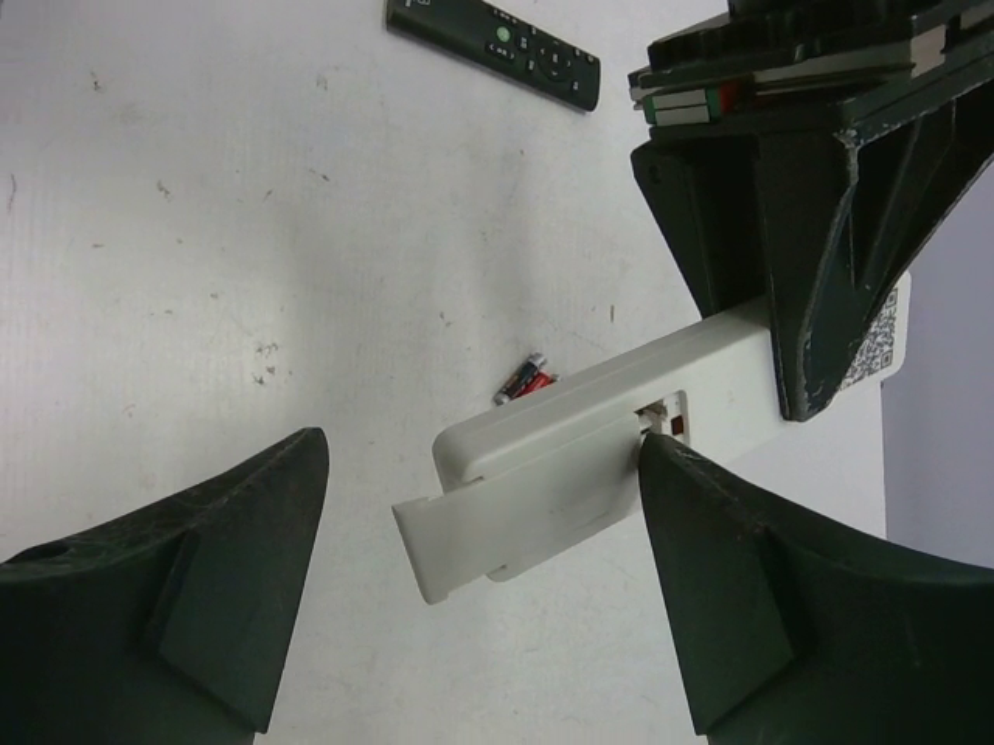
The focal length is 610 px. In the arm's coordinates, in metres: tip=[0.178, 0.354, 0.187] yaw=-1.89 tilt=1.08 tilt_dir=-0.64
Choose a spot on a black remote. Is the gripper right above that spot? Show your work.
Black remote: pixel (474, 30)
Spot straight below the gripper: (481, 447)
Gap right in the picture ≈ 0.089 m
Gap up in the picture ≈ 0.251 m
Picture right, in the arm's axes = (cos(yaw), sin(yaw)) = (cos(-1.89), sin(-1.89)) = (-0.314, -0.949)
Picture up, in the arm's axes = (-sin(yaw), cos(yaw)) = (0.949, -0.314)
Move = gap right · picture right + gap up · picture up = 0.089 · (-0.314, -0.949) + 0.251 · (0.949, -0.314) = (0.210, -0.163) m
Target = tip + move = (0.178, 0.354) + (0.210, -0.163) = (0.388, 0.191) m
Length of the move = √(0.210² + (-0.163)²) = 0.266 m
Lined up (within 0.02 m)? 0.266 ≥ 0.02, so no
